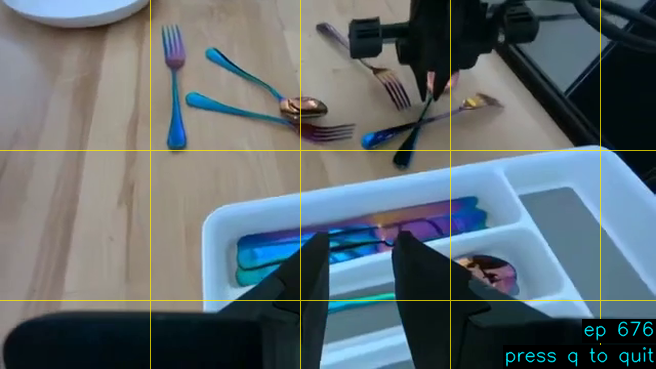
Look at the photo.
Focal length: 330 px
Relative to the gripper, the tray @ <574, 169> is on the right.
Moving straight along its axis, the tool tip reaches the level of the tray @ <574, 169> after 22.6 centimeters.
